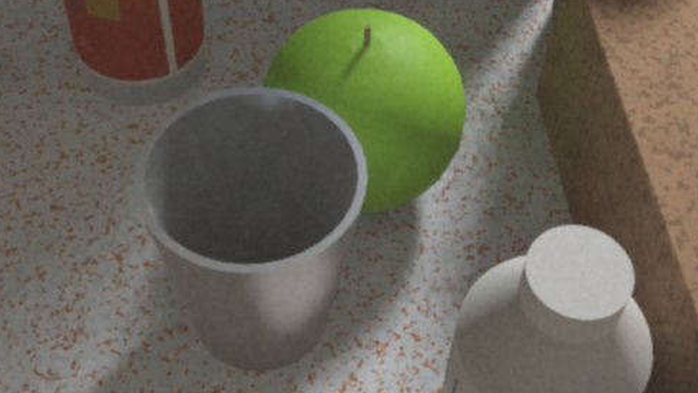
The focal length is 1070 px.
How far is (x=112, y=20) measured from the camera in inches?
17.29

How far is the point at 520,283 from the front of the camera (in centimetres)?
29.6

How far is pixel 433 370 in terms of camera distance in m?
0.41

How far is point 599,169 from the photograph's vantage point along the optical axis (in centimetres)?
41.0

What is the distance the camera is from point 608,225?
0.41 meters

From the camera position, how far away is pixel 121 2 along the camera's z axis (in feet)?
1.41

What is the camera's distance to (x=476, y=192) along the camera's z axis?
0.46 metres

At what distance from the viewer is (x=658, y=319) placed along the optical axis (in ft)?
1.19

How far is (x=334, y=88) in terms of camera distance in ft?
1.30
